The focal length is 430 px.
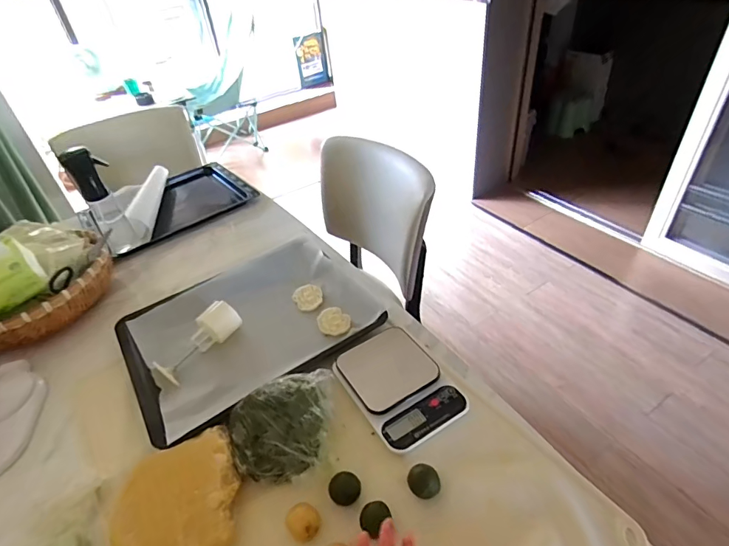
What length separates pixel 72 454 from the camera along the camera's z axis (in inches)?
23.66

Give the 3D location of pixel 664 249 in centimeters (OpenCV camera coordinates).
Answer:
(130.7, -10.1, 186.9)

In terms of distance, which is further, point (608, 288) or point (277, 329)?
point (608, 288)

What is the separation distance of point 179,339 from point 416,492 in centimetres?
46.4

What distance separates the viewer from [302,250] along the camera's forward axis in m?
0.867

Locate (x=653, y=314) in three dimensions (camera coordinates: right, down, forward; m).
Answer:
(1.112, 0.161, 1.652)

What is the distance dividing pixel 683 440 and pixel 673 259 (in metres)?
0.904

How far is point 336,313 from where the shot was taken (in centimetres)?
75.2

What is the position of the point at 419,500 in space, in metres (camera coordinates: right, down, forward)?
(0.066, 0.269, 0.507)

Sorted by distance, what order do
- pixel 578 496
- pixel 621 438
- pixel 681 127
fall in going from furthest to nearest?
1. pixel 681 127
2. pixel 621 438
3. pixel 578 496

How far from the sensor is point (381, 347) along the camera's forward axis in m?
0.648

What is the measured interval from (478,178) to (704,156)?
3.257ft

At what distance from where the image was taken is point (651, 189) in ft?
6.031

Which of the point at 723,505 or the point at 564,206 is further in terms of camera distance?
the point at 564,206

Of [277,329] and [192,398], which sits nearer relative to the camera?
[192,398]

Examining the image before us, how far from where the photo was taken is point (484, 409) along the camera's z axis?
23.04 inches

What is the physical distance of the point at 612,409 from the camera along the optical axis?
1354mm

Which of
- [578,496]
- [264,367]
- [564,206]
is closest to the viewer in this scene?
[578,496]

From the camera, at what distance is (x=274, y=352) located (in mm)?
712

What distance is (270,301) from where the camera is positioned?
0.801m

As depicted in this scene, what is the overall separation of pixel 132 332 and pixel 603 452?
1302 mm

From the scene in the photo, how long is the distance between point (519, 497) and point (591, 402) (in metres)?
1.053

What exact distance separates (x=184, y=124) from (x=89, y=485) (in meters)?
1.302
